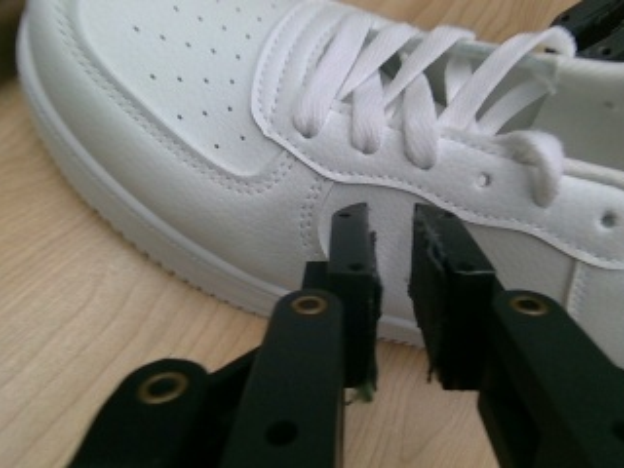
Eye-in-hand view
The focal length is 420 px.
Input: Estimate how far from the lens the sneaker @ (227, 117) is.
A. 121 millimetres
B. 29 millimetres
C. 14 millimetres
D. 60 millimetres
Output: A. 121 millimetres
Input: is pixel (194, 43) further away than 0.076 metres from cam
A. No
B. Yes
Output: B. Yes
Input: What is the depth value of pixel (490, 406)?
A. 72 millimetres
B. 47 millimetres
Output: A. 72 millimetres
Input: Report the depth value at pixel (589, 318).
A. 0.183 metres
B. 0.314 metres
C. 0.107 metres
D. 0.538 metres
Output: C. 0.107 metres
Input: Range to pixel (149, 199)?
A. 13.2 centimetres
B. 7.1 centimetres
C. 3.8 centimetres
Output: A. 13.2 centimetres
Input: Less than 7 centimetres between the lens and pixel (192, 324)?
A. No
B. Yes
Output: A. No
